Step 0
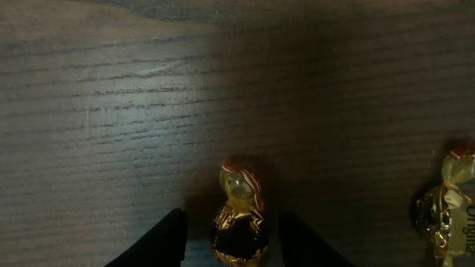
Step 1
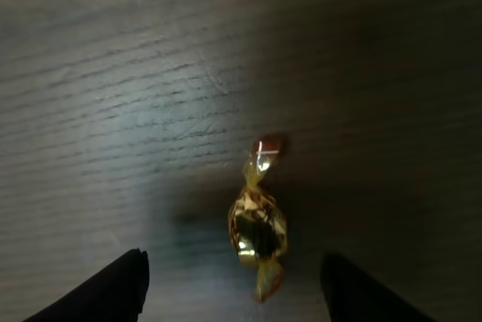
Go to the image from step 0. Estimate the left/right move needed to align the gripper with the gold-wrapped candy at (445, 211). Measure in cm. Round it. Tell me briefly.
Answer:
Approximately 8 centimetres to the right.
